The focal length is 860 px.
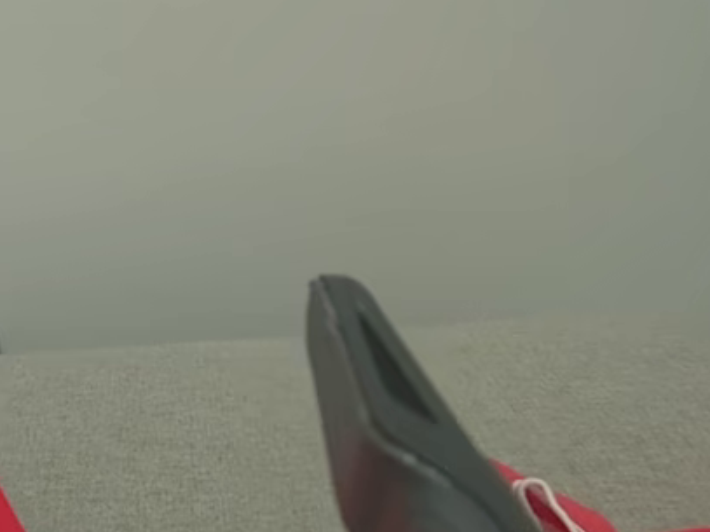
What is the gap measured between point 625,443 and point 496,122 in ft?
1.20

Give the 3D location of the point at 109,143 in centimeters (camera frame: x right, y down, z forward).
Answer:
(-19.2, -9.5, 66.2)

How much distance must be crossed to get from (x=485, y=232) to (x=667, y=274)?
15.2 cm

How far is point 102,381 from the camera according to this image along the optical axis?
40.9cm

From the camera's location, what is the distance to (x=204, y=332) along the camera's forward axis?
0.75 metres

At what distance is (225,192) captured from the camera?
2.285 feet

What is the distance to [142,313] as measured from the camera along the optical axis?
73.6 centimetres

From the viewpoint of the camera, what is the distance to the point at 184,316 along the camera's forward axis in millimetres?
743

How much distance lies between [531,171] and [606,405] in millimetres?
345

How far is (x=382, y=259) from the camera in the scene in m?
0.74

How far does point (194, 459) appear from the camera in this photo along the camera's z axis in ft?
1.17

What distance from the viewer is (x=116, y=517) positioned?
0.32 metres

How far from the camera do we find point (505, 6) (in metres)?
0.66

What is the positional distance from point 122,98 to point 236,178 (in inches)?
4.43

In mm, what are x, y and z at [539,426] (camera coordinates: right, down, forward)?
(72, 64, 395)

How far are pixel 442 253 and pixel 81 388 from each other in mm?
403

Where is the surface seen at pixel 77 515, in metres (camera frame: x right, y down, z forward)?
(-0.102, 0.094, 0.319)
